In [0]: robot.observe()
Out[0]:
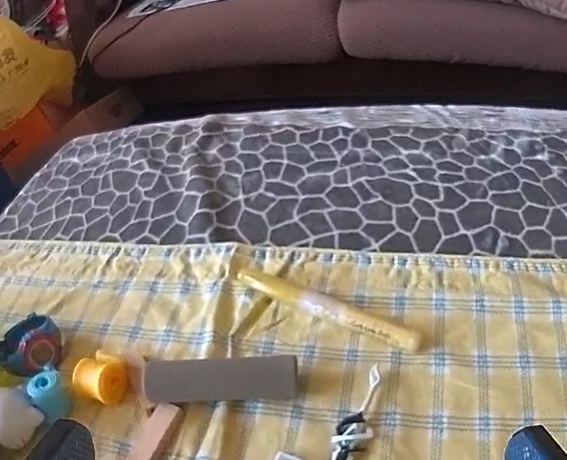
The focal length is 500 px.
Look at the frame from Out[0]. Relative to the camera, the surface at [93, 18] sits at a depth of 111.2 cm.
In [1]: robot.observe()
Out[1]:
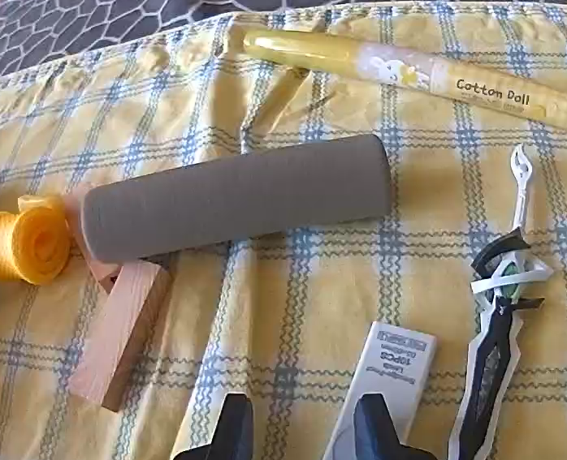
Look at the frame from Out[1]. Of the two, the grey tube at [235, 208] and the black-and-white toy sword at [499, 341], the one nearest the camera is the black-and-white toy sword.
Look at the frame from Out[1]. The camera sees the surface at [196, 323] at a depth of 15.6 cm.
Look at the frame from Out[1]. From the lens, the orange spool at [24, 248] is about 16.5 cm away.
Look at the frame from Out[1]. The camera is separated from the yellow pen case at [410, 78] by 18.9 cm.
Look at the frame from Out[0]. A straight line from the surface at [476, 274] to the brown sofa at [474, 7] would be 72.5 cm long.
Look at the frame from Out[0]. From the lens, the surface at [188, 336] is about 35.6 cm away.
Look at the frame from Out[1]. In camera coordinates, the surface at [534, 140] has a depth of 17.0 cm.
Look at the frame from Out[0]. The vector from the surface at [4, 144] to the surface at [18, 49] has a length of 25.0 cm.
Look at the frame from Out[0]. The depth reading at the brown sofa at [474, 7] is 86.2 cm.
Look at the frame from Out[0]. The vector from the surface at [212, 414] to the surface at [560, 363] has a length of 23.5 cm.
